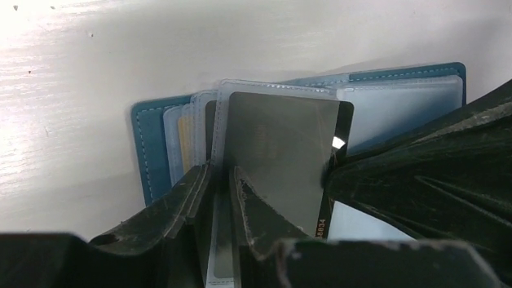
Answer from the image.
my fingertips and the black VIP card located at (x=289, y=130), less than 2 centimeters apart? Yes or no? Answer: No.
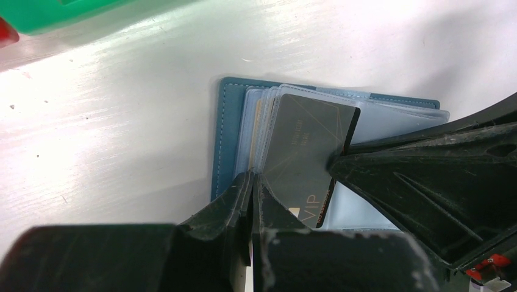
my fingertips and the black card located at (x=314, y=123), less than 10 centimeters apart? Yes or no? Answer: Yes.
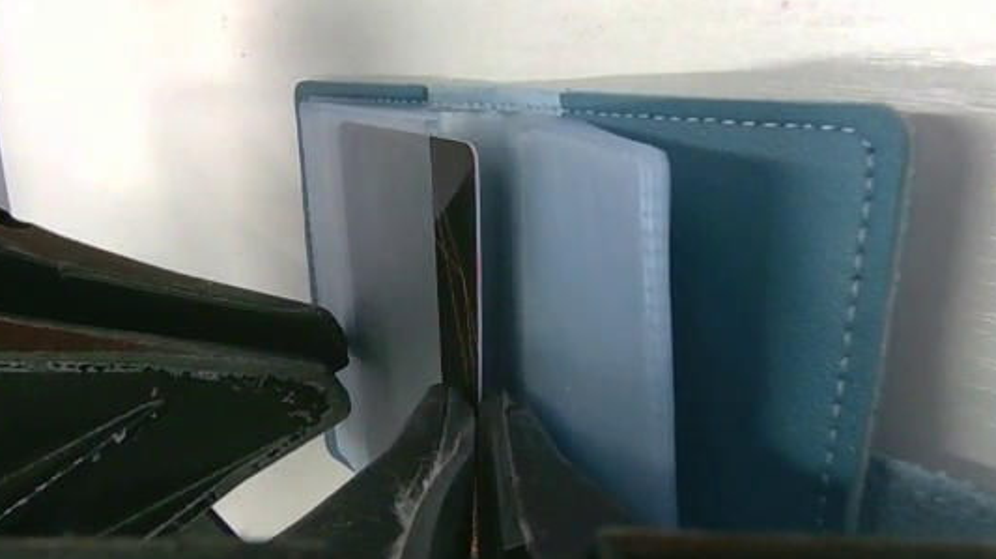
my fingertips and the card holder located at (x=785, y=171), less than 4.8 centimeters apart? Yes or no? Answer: No.
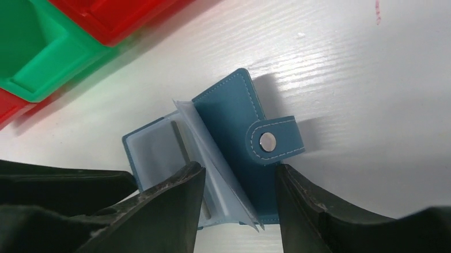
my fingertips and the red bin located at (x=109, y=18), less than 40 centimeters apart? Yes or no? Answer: Yes.
